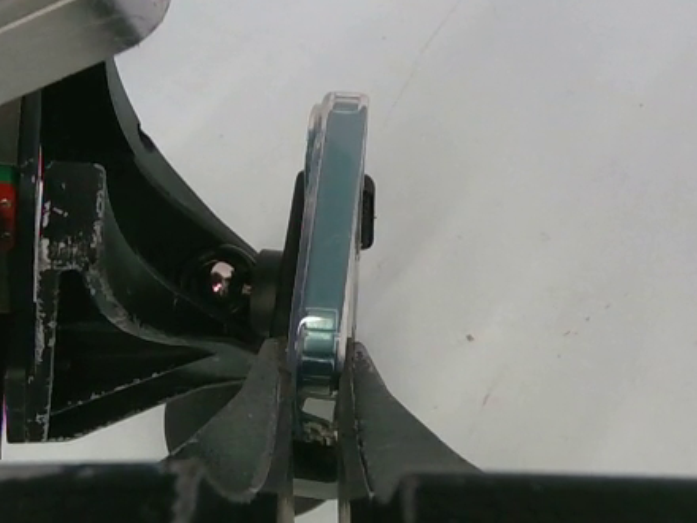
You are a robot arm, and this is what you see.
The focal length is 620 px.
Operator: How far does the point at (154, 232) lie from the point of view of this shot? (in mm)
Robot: 181
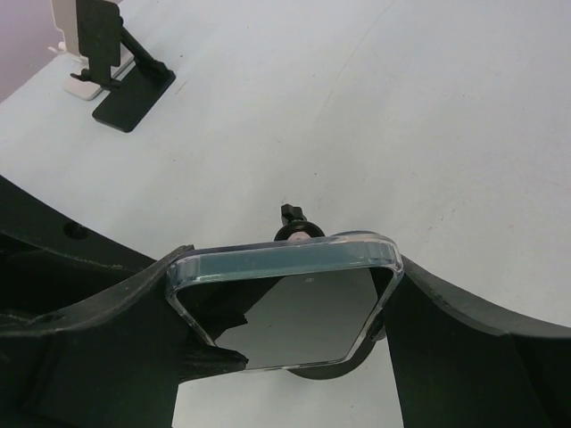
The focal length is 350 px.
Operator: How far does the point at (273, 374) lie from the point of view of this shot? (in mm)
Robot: 315
